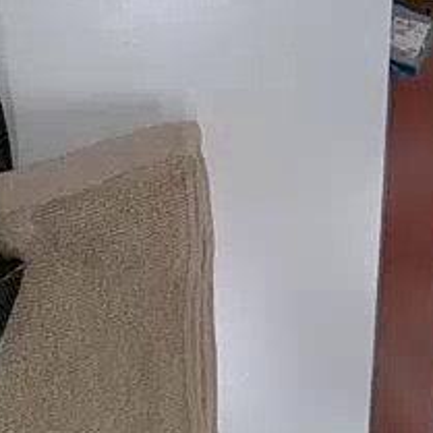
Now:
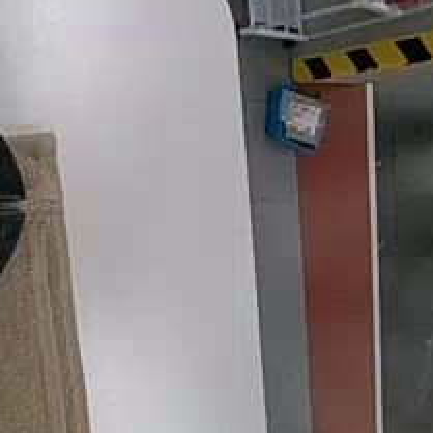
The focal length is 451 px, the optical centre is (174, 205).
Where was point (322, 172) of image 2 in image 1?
[419, 105]
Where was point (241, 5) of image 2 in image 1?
out of view
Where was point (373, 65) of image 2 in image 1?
out of view
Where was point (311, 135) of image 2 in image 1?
[414, 57]
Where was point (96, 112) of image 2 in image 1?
out of view
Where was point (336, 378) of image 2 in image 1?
[406, 323]
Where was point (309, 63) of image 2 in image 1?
out of view
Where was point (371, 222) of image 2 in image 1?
out of view
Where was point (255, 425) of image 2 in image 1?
[366, 277]
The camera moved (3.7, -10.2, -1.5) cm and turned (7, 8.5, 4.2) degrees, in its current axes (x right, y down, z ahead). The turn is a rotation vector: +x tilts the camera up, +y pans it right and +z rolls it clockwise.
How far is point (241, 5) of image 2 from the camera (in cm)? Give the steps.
Same point in image 1: out of view, so can't triangulate
Depth by eye ≈ 169.5 cm
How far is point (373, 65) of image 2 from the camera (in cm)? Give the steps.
Same point in image 1: out of view, so can't triangulate
Depth by eye ≈ 177.5 cm
